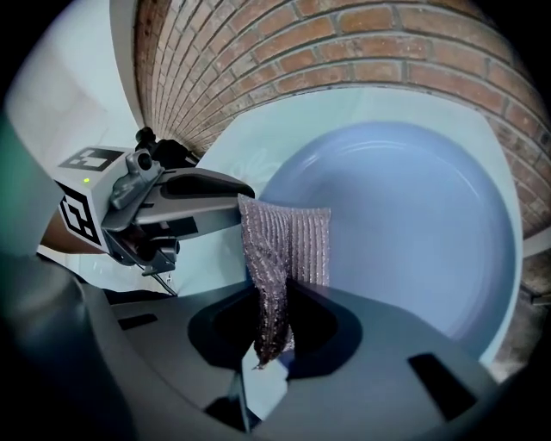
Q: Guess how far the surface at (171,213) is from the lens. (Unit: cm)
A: Approximately 8.3 centimeters.
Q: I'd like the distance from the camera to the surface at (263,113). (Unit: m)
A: Approximately 0.347 meters.
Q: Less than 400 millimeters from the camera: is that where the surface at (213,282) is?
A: Yep.
